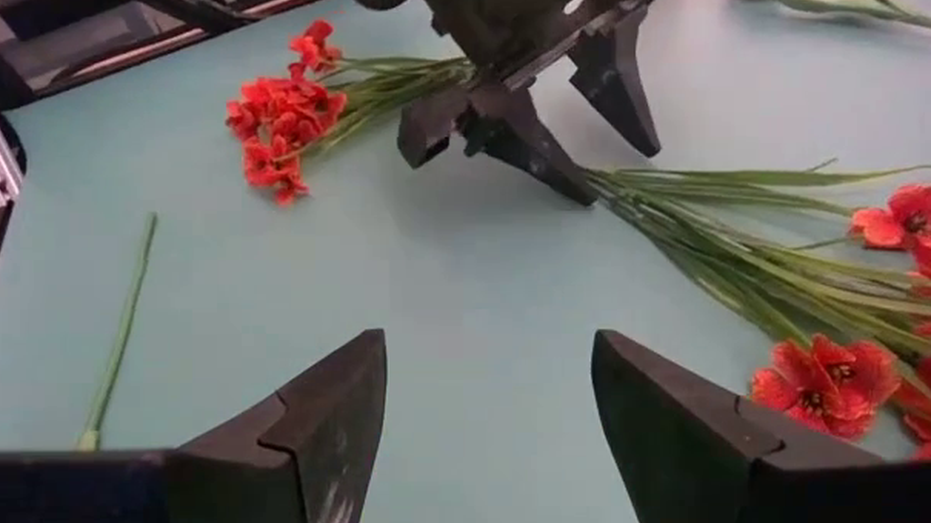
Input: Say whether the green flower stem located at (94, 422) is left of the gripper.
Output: yes
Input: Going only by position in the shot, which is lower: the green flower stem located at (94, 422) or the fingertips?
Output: the green flower stem located at (94, 422)
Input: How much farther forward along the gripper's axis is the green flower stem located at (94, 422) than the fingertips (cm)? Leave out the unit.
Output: 10.9
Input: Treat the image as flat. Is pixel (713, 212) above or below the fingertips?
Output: above
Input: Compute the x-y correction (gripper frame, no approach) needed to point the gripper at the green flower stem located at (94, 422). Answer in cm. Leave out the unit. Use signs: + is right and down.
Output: [-18.9, 10.4]
